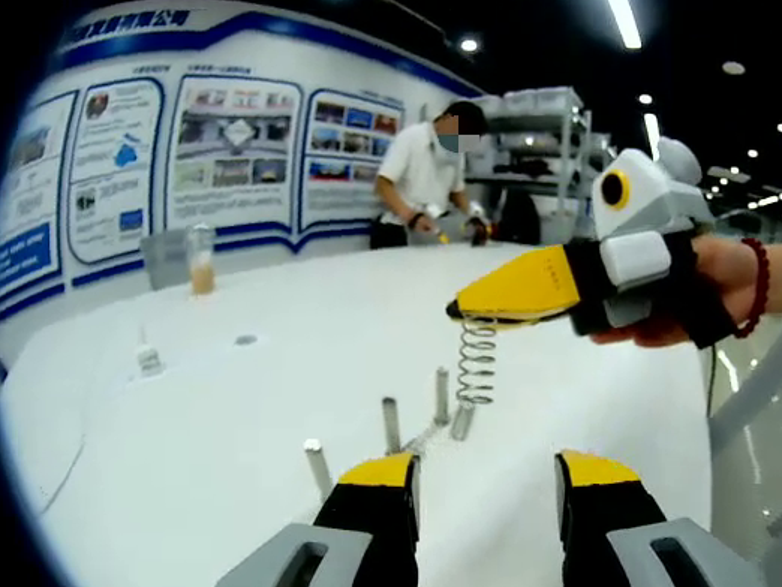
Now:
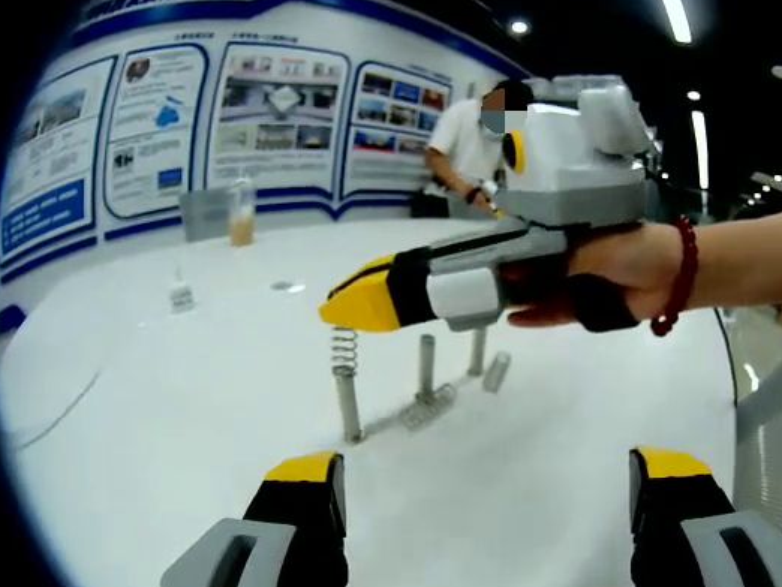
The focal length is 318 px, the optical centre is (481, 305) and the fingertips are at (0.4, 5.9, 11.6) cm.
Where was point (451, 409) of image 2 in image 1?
[423, 461]
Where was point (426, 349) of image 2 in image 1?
[389, 409]
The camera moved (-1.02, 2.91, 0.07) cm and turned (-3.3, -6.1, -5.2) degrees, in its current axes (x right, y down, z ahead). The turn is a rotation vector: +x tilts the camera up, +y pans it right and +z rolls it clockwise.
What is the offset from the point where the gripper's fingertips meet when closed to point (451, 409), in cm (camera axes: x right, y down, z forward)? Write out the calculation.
In image 1: (423, 461)
Lens distortion: too large to triangulate
Depth by eye ≈ 24.5 cm
Right of the camera ≈ -2.4 cm
Down from the camera ≈ 8.4 cm
From the fingertips = (right, down, depth) - fingertips = (-2.4, 8.4, 24.5) - (0.4, 5.9, 11.6) = (-2.8, 2.5, 12.9) cm
Is that point where the fingertips would close? no
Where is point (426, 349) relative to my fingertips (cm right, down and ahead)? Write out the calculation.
In image 1: (389, 409)
Lens distortion: too large to triangulate
Depth by eye ≈ 23.0 cm
Right of the camera = (x - centre x) × depth / focal length = (426 - 481) × 23.0 / 318 = -4.0 cm
Down from the camera = (y - centre y) × depth / focal length = (349 - 305) × 23.0 / 318 = 3.2 cm
From the fingertips = (right, down, depth) - fingertips = (-4.0, 3.2, 23.0) - (0.4, 5.9, 11.6) = (-4.4, -2.7, 11.4) cm
Is that point where the fingertips would close? no
